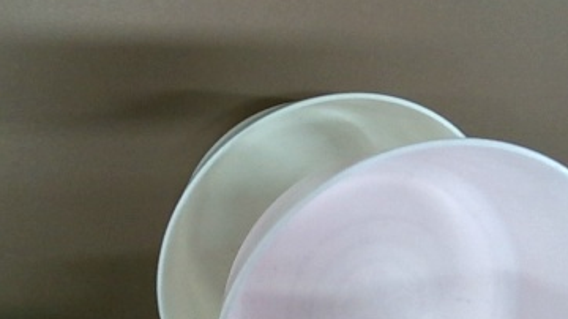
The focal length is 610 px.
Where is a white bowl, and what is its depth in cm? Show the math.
Position in the image: (227, 209)
Edges: (157, 277), (393, 98)
Size in the image = √((393 − 157)² + (277 − 98)²) = 296 px
Physical size ≈ 10.7 cm
Distance from the camera = focal length × physical size / size in the image = 610 × 10.7 / 296 = 22.1 cm
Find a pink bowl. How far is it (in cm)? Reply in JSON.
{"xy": [440, 311], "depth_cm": 19.5}
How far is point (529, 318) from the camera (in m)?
0.184
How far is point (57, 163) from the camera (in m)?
0.218
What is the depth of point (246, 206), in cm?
22.8
